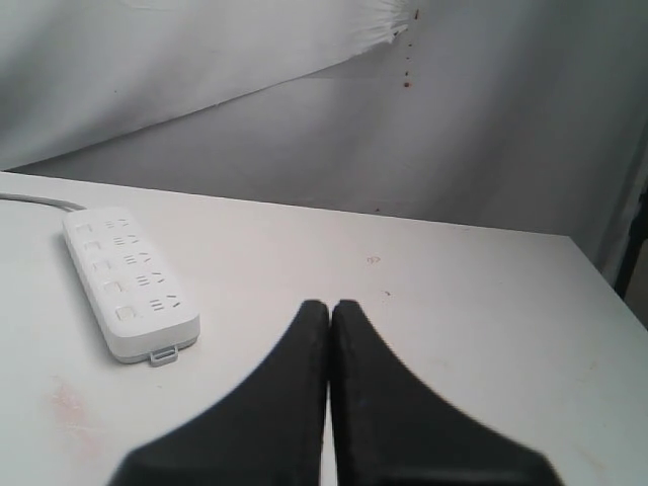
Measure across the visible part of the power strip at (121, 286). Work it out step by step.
Real size ≈ 7.5 cm
Endpoints: (89, 300), (168, 267)
Size in the image = √((168 - 89)² + (300 - 267)²) = 86 px
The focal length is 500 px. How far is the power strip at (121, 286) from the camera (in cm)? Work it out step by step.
Distance = focal length · real size / size in the image = 500 · 7.5 / 86 = 43.6 cm
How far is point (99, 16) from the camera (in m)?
0.852
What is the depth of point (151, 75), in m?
0.898
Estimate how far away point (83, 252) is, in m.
0.490
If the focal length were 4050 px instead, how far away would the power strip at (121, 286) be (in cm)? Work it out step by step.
Distance = focal length · real size / size in the image = 4050 · 7.5 / 86 = 353.2 cm
